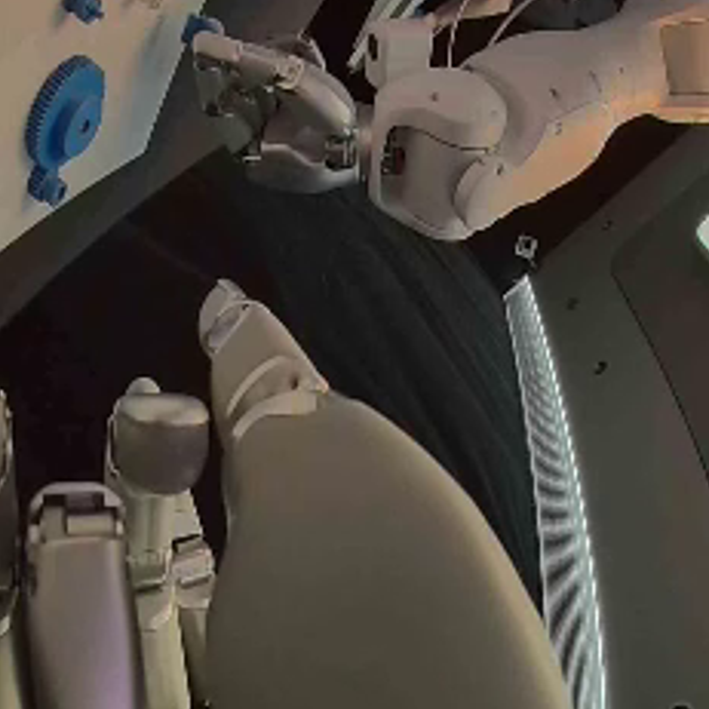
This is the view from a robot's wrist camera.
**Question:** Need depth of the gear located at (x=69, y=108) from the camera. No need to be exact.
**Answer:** 0.2m

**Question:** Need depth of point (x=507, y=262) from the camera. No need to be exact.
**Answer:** 3.2m

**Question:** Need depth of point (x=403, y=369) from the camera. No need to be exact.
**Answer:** 1.3m

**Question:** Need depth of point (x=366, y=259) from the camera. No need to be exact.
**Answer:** 1.6m

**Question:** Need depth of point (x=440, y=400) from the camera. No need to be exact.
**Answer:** 1.5m

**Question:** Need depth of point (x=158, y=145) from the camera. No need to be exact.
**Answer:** 0.4m

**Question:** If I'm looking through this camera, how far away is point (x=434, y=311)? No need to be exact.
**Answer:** 1.8m

